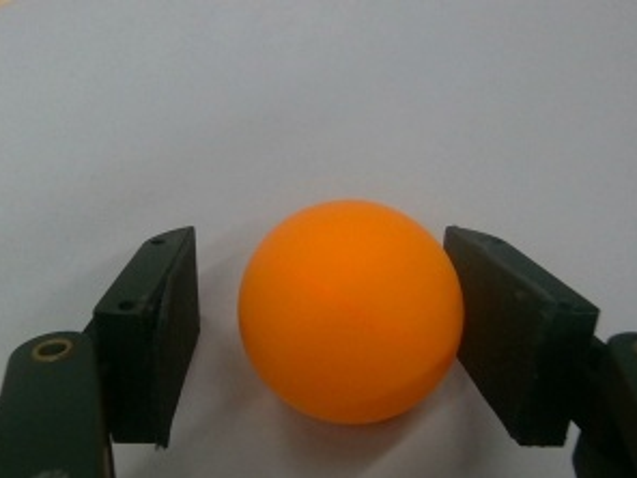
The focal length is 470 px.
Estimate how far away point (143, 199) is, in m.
0.124
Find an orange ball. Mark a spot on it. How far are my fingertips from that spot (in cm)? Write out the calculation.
Where the fingertips would meet: pixel (312, 266), depth ≈ 11.2 cm
Orange ball: pixel (351, 311), depth ≈ 7.3 cm
Ahead = object depth - fingertip depth = 7.3 - 11.2 = -3.9 cm
Right of the fingertips ≈ 0.3 cm
Down from the fingertips ≈ 0.6 cm
Total distance = √(ahead² + right² + down²) = √((-3.9)² + 0.3² + 0.6²) = 4.0 cm
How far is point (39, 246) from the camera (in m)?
0.118
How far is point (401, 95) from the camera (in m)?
0.140
